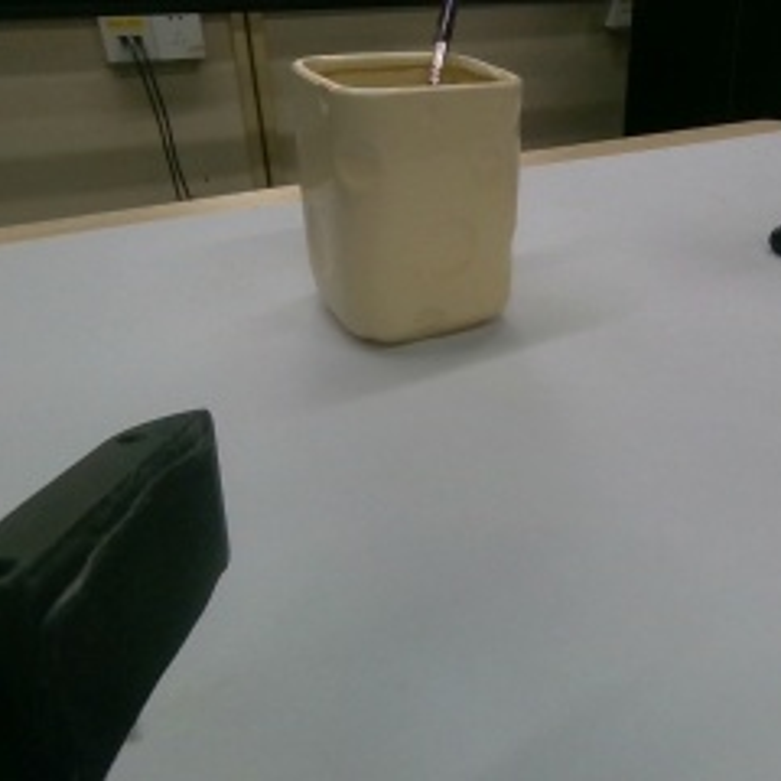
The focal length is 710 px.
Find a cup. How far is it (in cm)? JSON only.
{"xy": [408, 141], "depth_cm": 26.5}
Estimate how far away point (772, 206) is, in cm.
48.6
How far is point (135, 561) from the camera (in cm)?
7.2
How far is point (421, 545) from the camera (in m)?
0.220
